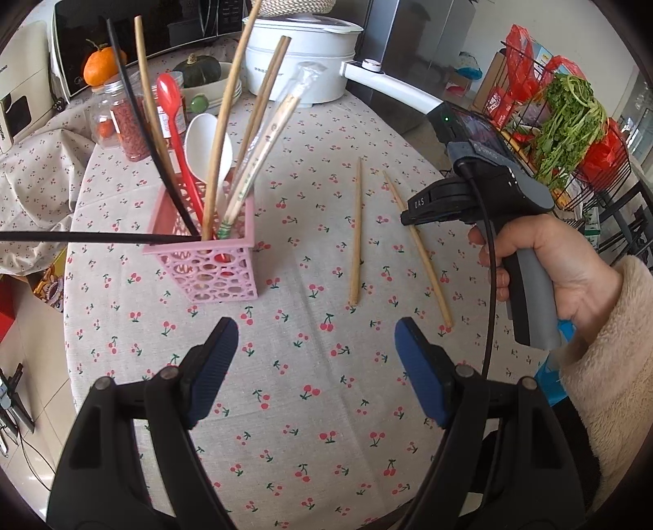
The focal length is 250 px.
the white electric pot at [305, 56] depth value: 322 mm
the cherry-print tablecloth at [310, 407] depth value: 183 mm
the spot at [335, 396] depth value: 190 mm
